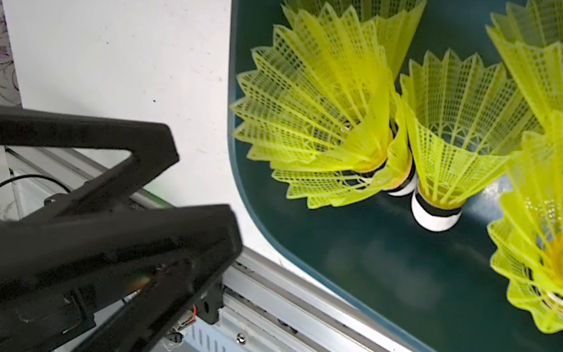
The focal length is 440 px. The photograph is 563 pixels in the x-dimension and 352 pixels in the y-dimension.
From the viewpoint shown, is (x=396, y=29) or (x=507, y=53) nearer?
(x=507, y=53)

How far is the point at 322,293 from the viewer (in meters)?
0.318

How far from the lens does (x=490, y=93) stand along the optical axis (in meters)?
0.178

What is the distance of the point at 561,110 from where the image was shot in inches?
5.19

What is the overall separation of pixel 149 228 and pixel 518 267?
0.396 feet

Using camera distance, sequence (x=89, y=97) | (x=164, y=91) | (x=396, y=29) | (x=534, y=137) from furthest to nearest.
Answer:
(x=89, y=97)
(x=164, y=91)
(x=396, y=29)
(x=534, y=137)

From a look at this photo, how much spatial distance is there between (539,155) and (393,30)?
0.252 ft

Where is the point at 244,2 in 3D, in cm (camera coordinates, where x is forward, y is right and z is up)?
(21.0, -1.4, 7.4)

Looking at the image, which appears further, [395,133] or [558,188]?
[395,133]

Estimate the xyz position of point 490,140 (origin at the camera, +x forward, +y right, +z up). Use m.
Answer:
(0.178, 0.092, 0.015)

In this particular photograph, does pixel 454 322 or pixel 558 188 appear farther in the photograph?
pixel 454 322

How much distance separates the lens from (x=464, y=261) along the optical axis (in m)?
0.214

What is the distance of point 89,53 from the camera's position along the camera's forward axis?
17.71 inches

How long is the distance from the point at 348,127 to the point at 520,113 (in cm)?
7.2

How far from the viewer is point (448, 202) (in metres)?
0.185

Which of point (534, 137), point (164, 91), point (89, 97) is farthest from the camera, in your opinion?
point (89, 97)

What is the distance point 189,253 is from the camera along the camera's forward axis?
0.131m

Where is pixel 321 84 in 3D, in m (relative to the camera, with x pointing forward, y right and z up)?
(0.187, 0.018, 0.036)

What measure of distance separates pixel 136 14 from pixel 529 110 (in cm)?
31.8

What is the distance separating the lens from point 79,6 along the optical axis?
0.438 m

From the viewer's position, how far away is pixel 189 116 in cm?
36.9

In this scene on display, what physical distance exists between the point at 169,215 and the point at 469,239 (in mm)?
156
